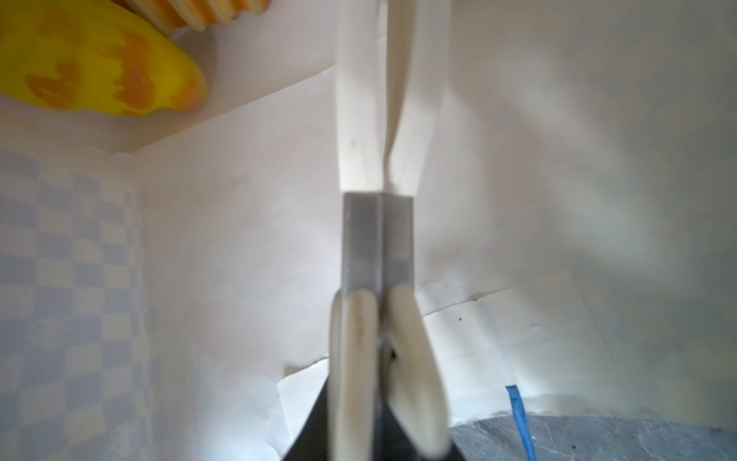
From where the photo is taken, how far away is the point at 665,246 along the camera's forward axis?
0.147 m

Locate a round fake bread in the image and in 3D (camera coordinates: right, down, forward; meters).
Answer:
[100, 75], at (-0.163, -0.081, 0.154)

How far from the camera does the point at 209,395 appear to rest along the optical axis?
217 mm

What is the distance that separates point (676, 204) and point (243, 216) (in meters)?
0.269

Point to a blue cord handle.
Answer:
(519, 415)

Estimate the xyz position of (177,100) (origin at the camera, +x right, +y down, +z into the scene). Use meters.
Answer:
(-0.138, -0.080, 0.182)

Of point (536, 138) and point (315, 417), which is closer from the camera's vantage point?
point (315, 417)

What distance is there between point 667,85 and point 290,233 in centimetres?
23.6

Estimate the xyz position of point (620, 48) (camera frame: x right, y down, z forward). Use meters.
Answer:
(0.135, -0.088, 0.141)

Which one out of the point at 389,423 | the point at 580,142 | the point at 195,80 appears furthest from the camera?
the point at 195,80

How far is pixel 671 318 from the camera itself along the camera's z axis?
0.151 meters

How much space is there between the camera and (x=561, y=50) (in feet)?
0.477

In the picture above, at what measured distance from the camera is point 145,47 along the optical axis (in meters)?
0.163

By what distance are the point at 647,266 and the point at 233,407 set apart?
1.006 ft

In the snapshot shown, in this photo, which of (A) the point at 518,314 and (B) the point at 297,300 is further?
(B) the point at 297,300

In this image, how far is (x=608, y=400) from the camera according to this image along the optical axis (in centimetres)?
16.3

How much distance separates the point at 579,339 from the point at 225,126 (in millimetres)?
270

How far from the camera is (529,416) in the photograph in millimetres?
173

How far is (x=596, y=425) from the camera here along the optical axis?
0.545ft
